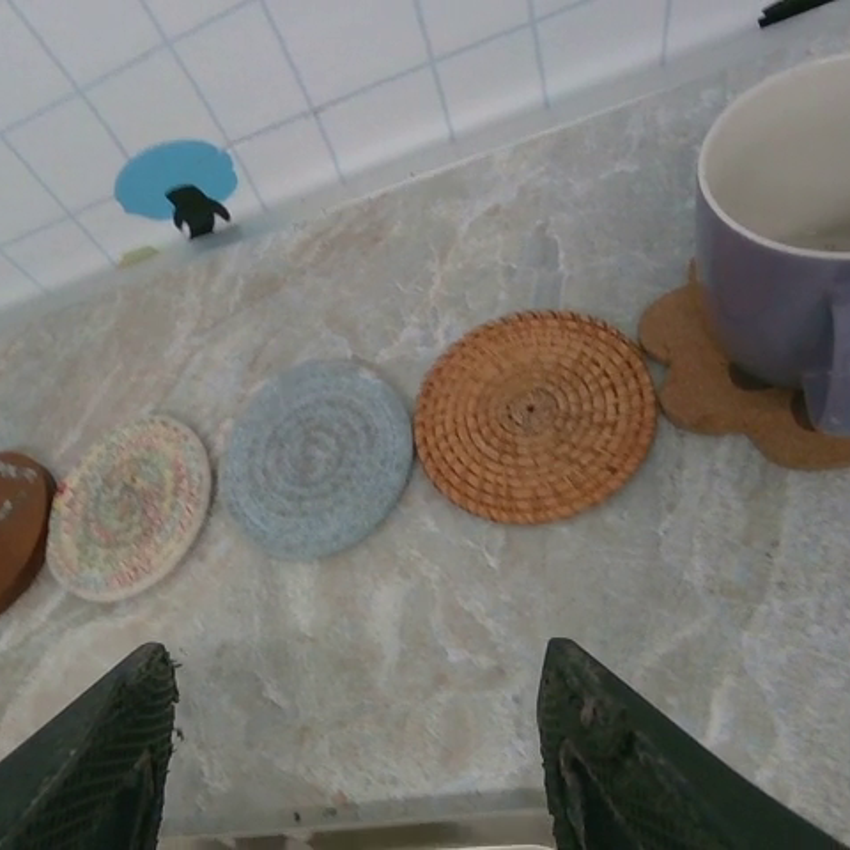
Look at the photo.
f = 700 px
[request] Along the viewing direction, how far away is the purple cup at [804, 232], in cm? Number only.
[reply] 28.6
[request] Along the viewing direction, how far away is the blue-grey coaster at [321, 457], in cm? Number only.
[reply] 34.2
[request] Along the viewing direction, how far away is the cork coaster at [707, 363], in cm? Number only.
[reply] 28.6
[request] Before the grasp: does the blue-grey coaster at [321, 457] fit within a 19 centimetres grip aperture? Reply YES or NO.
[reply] YES
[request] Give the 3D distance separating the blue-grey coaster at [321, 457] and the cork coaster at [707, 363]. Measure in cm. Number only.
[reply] 17.6
